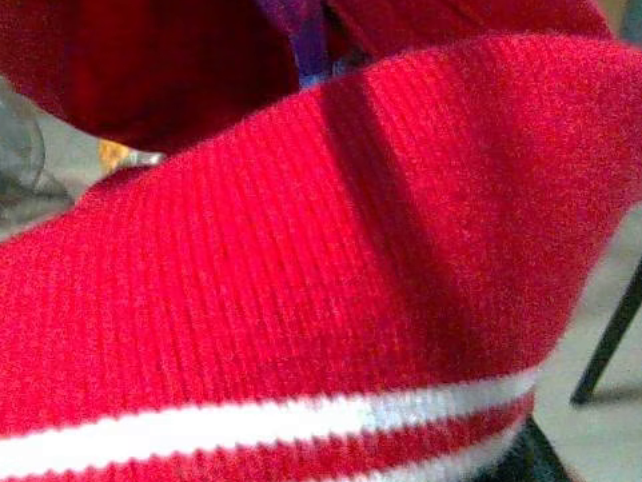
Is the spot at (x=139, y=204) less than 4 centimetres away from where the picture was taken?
no
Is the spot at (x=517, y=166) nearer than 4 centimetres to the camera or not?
no
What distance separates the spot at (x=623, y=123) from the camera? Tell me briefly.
Looks like 6.4 centimetres.
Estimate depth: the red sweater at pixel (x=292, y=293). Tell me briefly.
Roughly 5.2 centimetres.
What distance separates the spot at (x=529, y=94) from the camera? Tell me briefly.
Estimated at 5.9 centimetres.
